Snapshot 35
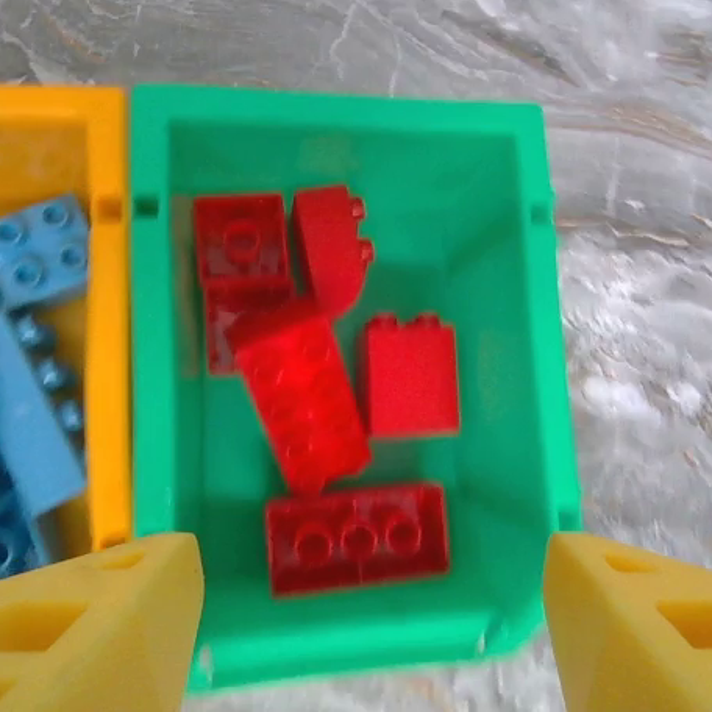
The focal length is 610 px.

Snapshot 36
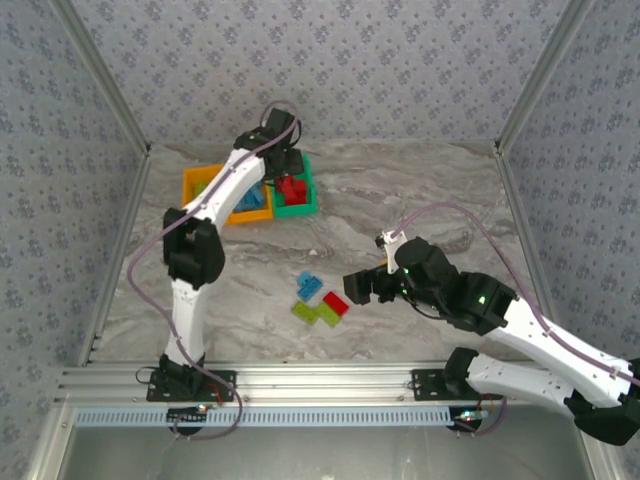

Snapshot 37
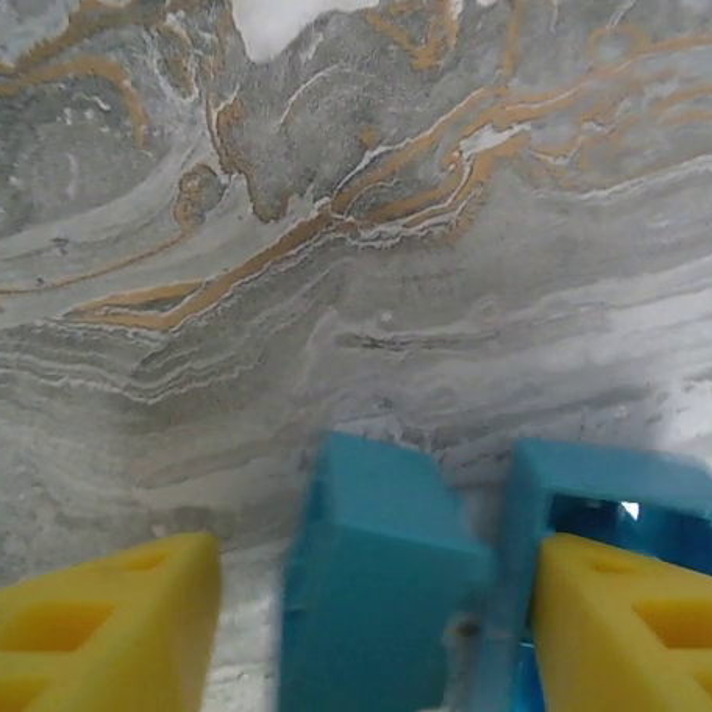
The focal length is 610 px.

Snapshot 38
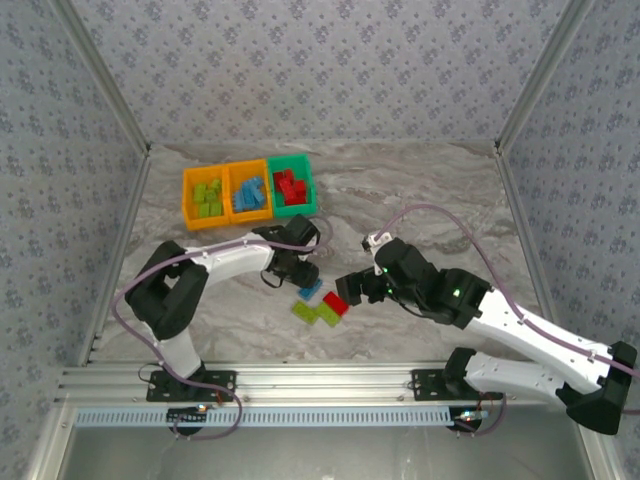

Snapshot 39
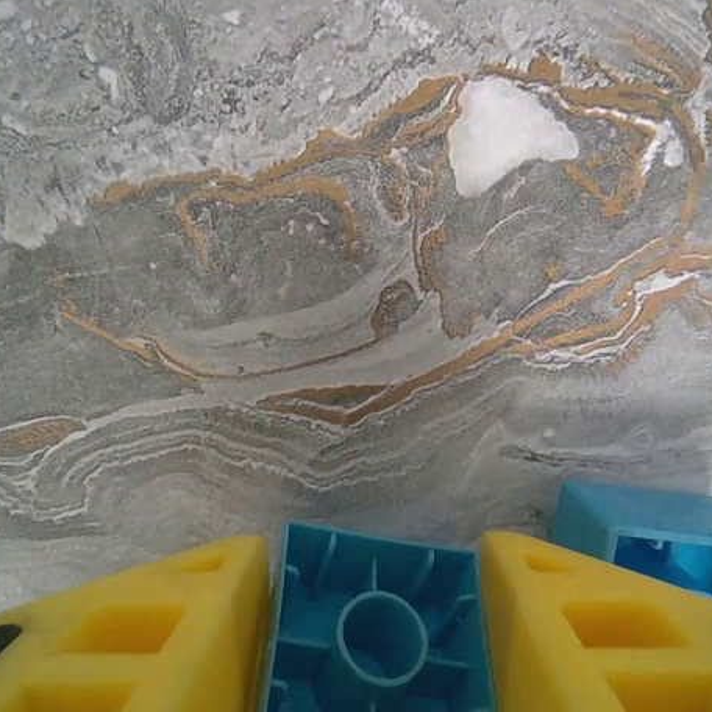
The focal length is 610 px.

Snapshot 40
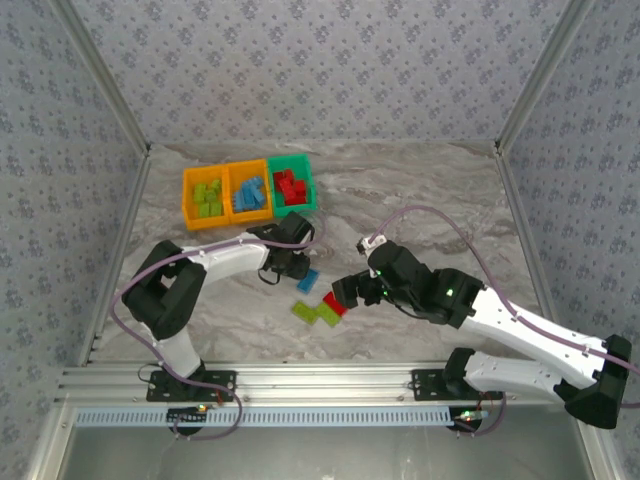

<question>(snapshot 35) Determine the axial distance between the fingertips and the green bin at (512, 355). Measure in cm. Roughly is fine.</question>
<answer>10 cm.</answer>
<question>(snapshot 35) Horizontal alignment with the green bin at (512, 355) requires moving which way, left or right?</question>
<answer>Right.</answer>
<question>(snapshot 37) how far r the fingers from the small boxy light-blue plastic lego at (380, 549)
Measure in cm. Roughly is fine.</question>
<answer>2 cm.</answer>
